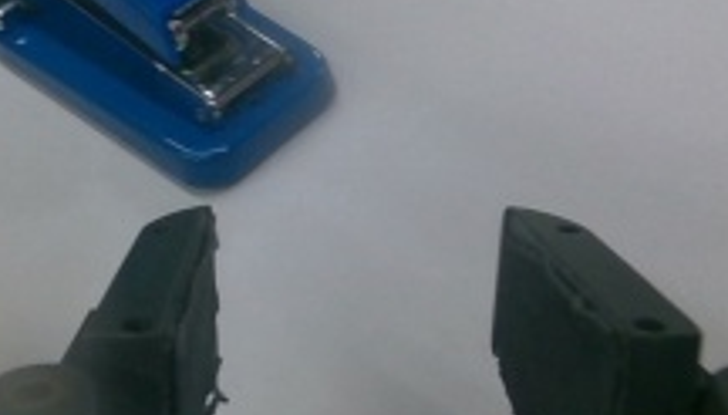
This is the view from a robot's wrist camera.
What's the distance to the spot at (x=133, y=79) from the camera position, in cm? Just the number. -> 18.5
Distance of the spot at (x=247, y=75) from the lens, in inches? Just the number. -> 7.1
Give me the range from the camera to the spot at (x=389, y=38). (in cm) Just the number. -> 20.9
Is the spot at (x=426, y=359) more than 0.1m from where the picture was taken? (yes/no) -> Yes
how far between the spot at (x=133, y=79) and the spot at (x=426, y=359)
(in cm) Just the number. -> 10.2
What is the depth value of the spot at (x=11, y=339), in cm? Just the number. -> 15.4
